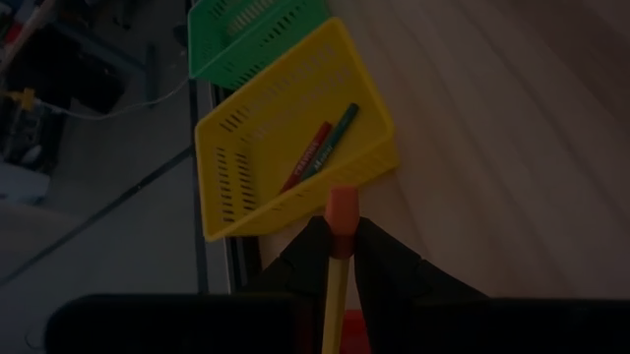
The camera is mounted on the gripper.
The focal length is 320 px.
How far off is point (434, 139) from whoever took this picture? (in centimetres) 21.9
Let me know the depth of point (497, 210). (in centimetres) 18.5
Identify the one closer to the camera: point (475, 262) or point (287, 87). point (475, 262)
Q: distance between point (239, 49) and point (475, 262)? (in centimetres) 26.3
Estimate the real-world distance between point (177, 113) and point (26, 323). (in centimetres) 183.9
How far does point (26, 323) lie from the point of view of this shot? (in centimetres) 221.2
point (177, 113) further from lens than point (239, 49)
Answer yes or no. Yes.
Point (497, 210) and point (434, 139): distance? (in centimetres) 6.3
